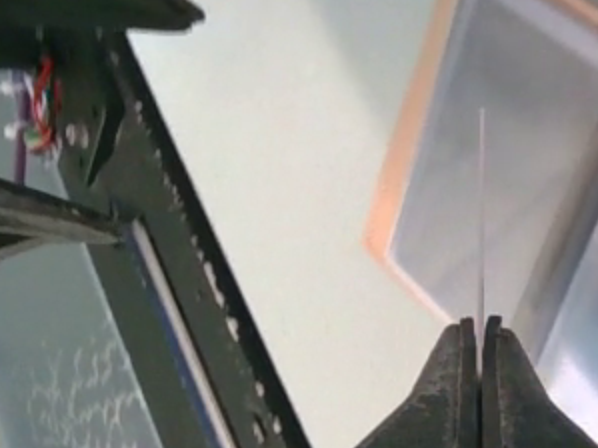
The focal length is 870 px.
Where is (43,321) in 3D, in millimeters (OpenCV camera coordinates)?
(-169, 66, 636)

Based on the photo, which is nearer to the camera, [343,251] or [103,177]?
[343,251]

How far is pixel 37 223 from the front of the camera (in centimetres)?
21.3

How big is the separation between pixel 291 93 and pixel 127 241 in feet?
0.597

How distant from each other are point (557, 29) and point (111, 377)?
0.393 m

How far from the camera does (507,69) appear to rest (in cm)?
21.1

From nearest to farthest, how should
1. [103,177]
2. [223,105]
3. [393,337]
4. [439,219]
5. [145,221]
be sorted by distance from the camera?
[439,219] < [393,337] < [223,105] < [145,221] < [103,177]

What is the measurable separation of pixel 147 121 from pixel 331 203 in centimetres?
15.7

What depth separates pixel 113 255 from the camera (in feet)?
1.619

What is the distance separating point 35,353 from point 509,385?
1.985 ft

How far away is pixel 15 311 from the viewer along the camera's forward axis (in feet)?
2.288

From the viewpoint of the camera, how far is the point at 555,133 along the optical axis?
198 mm

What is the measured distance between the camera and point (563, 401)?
212mm

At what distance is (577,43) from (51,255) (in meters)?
0.461

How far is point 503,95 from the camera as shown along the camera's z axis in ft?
0.697

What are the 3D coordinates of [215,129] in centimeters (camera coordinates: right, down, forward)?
(-3.3, -4.0, 37.9)

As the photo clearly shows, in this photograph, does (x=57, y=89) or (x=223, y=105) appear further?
(x=57, y=89)

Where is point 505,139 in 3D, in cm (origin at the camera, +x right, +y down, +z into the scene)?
(5.2, -2.2, 21.4)

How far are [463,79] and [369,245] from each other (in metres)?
0.076

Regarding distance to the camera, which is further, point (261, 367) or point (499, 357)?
point (261, 367)

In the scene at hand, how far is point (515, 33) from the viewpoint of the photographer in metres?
0.207

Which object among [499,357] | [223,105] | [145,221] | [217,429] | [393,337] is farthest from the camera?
[145,221]

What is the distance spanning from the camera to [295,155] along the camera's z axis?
0.325 metres
